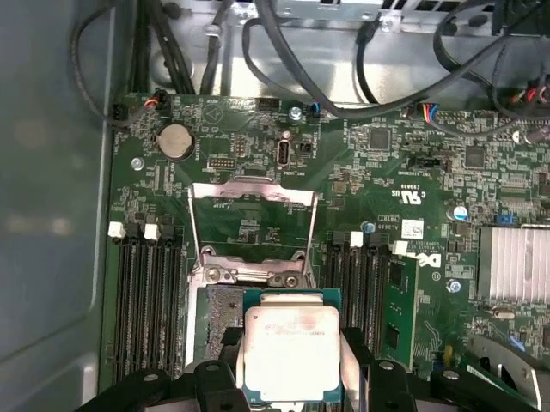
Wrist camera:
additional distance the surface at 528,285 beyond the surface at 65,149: 1.1 inches
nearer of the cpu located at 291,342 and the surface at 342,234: the cpu located at 291,342
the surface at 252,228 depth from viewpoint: 8.1 inches
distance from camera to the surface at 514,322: 8.0 inches
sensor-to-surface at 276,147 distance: 8.1 inches
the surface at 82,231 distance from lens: 7.3 inches
